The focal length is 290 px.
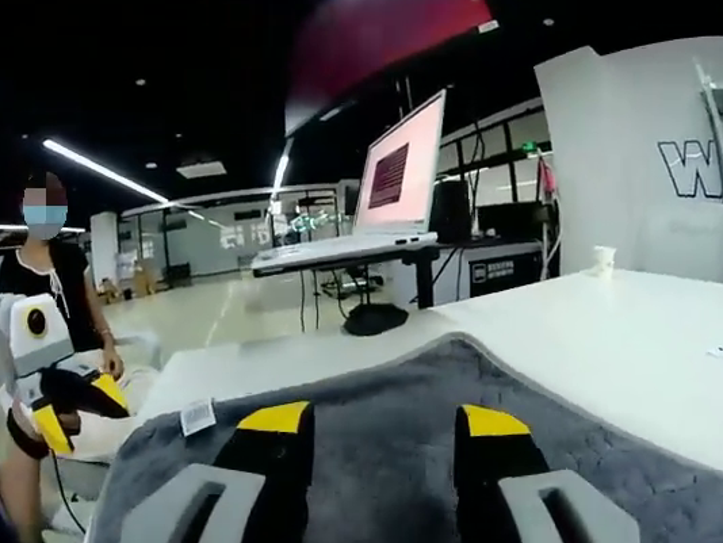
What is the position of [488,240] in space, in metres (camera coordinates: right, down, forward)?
(1.093, -0.275, 2.299)

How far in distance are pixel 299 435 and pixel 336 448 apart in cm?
11.0

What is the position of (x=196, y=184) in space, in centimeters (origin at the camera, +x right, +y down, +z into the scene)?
(-351.4, -184.6, 515.5)

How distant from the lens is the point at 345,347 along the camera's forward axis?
0.360m

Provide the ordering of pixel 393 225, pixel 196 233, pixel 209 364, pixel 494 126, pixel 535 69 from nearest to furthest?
pixel 209 364, pixel 393 225, pixel 535 69, pixel 494 126, pixel 196 233

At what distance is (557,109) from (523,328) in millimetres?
2679

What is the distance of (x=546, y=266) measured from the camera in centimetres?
215.3

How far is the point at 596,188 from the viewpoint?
168.9cm

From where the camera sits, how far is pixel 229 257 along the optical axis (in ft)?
18.476

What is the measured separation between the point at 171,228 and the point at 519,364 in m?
6.821

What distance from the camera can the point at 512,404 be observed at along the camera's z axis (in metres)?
0.182

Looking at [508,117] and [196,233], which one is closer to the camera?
[508,117]

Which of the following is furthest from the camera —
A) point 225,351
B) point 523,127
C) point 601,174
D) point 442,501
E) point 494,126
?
point 494,126

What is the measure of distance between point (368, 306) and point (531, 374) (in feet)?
0.847

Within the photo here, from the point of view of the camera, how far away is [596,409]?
143 mm

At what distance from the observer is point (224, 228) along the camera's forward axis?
5.570 meters

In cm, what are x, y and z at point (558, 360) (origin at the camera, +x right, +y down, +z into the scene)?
(20.3, 9.3, 23.5)

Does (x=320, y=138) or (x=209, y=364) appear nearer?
(x=209, y=364)

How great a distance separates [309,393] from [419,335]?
197 millimetres

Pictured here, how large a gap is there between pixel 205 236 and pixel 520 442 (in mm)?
6474

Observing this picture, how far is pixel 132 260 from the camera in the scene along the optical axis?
5068 mm

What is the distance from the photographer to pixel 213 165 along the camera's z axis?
4.421 metres

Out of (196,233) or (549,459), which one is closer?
(549,459)
